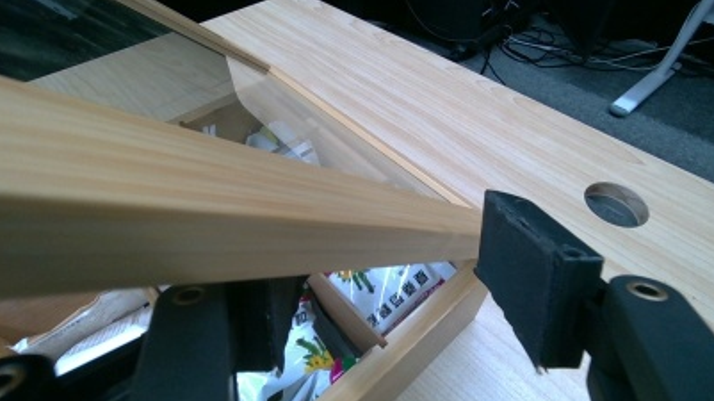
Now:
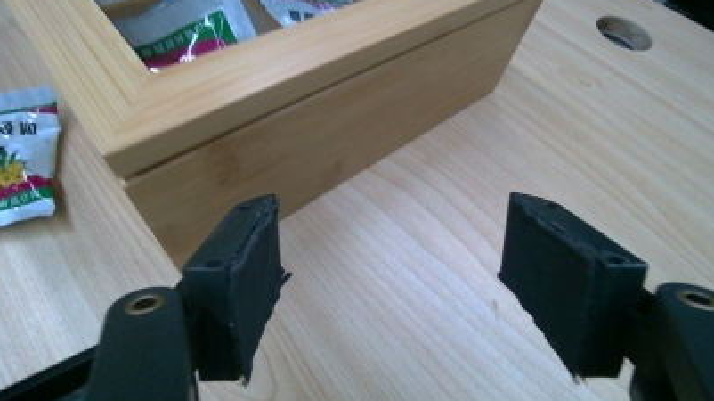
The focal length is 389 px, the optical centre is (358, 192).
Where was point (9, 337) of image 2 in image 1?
out of view
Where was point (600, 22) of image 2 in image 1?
[589, 189]
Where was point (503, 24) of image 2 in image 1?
[459, 306]
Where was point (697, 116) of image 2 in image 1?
[711, 316]
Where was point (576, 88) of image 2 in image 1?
hidden
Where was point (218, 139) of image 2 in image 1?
out of view
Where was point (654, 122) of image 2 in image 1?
hidden
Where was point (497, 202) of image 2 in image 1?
out of view
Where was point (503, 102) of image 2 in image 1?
[485, 332]
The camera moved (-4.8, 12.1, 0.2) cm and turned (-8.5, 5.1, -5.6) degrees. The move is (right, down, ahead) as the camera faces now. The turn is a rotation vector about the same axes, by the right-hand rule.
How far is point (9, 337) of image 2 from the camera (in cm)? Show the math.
Same point in image 1: out of view, so can't triangulate
Estimated depth ≈ 15.2 cm
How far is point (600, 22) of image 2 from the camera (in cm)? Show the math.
Same point in image 1: (589, 189)
Lens distortion: small
Without the rotation = (589, 189) rotated by (8.5, -5.1, 5.6) degrees = (548, 153)
Shift in y = 153 − 22 = 131 px
Pixels from centre = 153 − 192 = -39 px
Depth = (focal length × move down − pixels from centre × move ahead) / shift = (389 × 12.1 − (-39) × 0.2) / 131 = (4706.9 − (-7.8)) / 131 = 4714.7 / 131 = 36.0 cm
